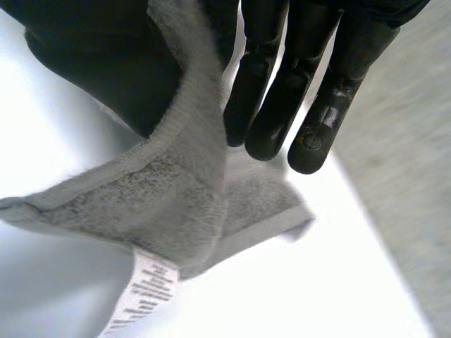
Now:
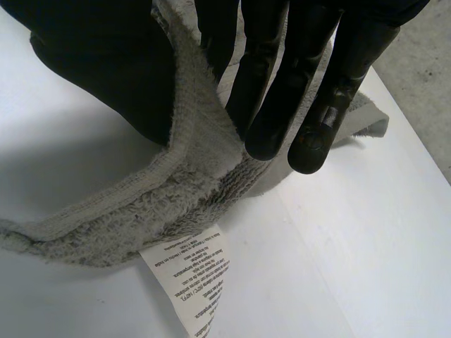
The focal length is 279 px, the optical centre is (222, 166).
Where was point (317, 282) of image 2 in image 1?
out of view
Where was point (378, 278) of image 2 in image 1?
out of view
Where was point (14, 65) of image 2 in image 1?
out of view
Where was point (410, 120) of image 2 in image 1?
[360, 200]
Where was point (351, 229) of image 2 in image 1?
out of view
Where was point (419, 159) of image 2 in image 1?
[362, 244]
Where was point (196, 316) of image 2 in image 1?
out of view
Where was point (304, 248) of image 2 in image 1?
out of view
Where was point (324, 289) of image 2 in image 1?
out of view
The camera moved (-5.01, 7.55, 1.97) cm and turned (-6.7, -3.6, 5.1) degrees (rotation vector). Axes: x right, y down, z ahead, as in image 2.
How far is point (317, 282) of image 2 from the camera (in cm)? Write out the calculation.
In image 1: out of view, so can't triangulate
Depth by eye ≈ 19.5 cm
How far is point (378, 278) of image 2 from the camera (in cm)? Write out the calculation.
In image 1: out of view, so can't triangulate
Depth by eye ≈ 24.5 cm
